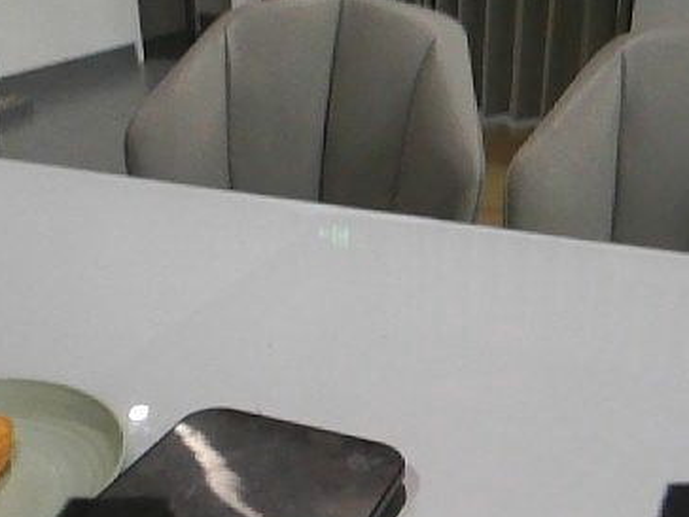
please estimate depth for the spot at pixel (638,112)
Give it in centimeters. Format: JSON
Answer: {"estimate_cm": 110.6}
Need to know how much deeper the spot at pixel (313,124) is than the spot at pixel (436,374). Give it in centimeters. Format: JSON
Answer: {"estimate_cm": 61.9}
Is the spot at pixel (262,406) less than 30 cm away from where the picture was taken? Format: JSON
Answer: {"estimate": false}
How far is the spot at pixel (396,245) from where the picture was taken in centimeters? Format: JSON
Answer: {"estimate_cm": 89.5}
Is the spot at pixel (173,252) further away from the camera than the spot at pixel (593,120)? Format: JSON
Answer: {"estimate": false}
Tell me how far it is between the spot at pixel (638,112) and the spot at pixel (313,124). Give it in centimeters. Format: JSON
Answer: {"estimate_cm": 43.0}
